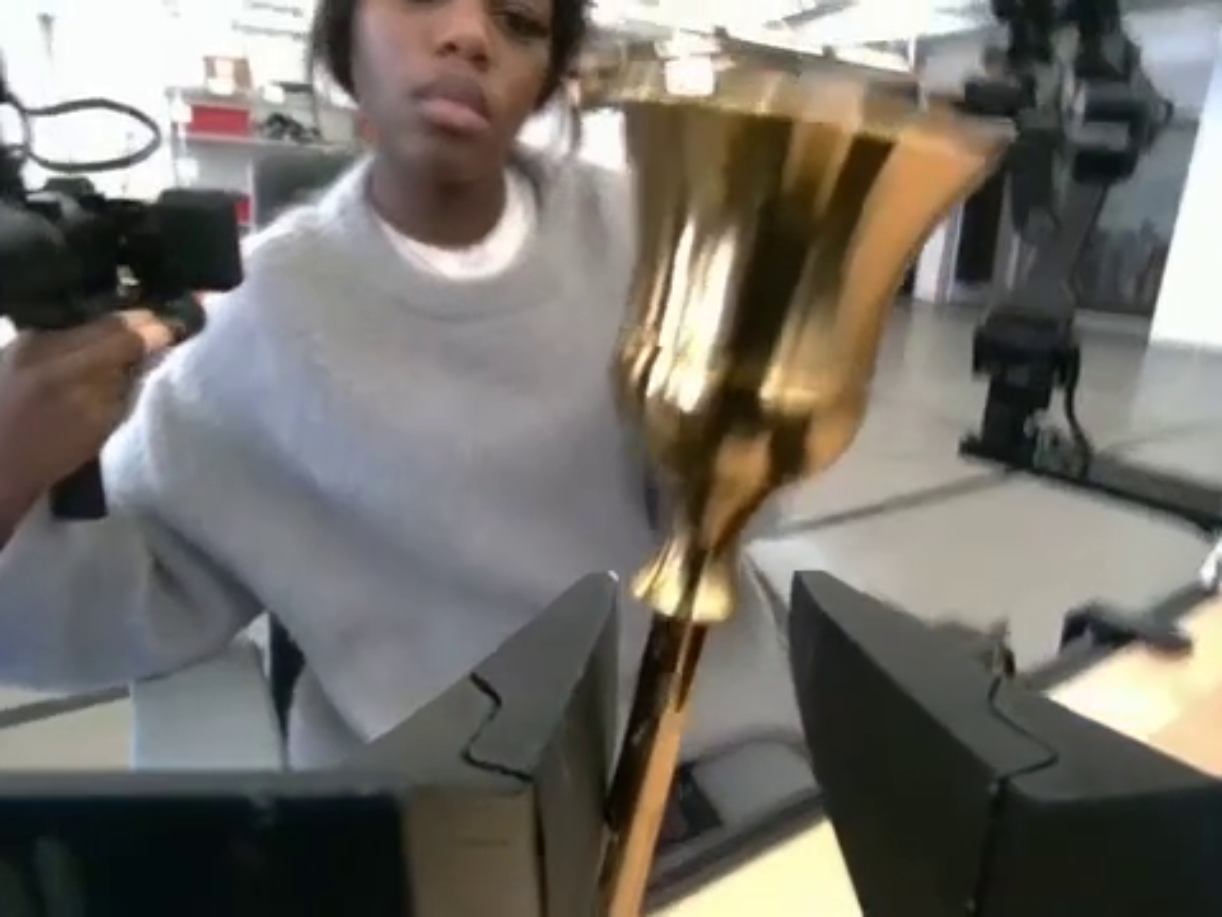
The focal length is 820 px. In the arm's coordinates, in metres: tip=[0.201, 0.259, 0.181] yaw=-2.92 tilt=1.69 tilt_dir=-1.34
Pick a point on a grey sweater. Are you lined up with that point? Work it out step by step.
Grey sweater: pixel (393, 485)
Spot straight below the gripper: below the image
Offset right in the image ≈ -0.134 m
Offset up in the image ≈ 0.320 m
Image right, in the arm's axes = (cos(yaw), sin(yaw)) = (cos(-2.92), sin(-2.92)) = (-0.976, -0.220)
Image up, in the arm's axes = (-sin(yaw), cos(yaw)) = (0.220, -0.976)
Move = offset right × image right + offset up × image up = -0.134 × (-0.976, -0.220) + 0.320 × (0.220, -0.976) = (0.201, -0.283) m
New position = tip + move = (0.201, 0.259) + (0.201, -0.283) = (0.402, -0.024) m
Length of the move = √(0.201² + (-0.283)²) = 0.347 m
Lined up (within 0.02 m)? 0.347 ≥ 0.02, so no
